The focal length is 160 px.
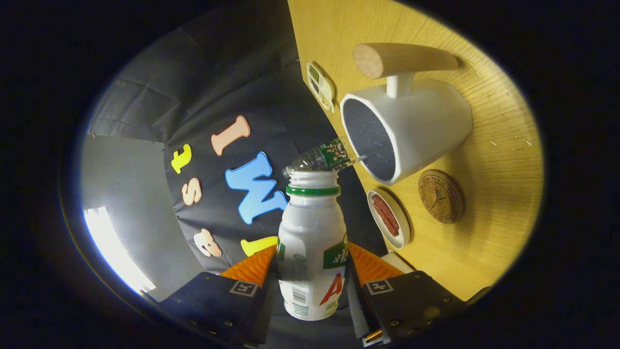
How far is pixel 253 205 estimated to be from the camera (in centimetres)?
72.8

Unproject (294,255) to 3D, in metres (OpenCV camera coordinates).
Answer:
(-0.014, 0.057, 0.095)

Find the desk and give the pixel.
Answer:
[493,194]

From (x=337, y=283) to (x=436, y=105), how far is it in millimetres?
173

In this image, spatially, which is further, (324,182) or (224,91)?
(224,91)

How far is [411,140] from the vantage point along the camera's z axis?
0.083 metres

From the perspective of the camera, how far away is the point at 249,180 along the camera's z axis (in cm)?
73.0

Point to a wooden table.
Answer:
(485, 243)

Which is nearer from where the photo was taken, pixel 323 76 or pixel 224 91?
pixel 323 76

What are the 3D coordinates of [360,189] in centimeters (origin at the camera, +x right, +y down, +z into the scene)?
(19.2, 4.4, 67.1)

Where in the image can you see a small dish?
(388, 217)

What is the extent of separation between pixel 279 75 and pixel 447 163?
919mm

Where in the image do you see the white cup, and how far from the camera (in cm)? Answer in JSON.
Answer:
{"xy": [417, 131], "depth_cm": 8.1}

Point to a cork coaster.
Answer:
[441,196]

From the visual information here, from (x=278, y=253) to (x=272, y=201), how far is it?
2.107 ft

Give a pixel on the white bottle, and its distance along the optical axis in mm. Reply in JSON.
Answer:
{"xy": [310, 247], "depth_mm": 93}

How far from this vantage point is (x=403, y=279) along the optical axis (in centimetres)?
6.0

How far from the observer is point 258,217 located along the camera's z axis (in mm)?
725

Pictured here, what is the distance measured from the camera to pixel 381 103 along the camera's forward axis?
7.9 cm

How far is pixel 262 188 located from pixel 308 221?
2.219 feet

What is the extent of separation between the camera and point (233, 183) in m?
0.734

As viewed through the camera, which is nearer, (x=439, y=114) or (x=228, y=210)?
(x=439, y=114)

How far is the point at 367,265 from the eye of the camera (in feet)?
0.300
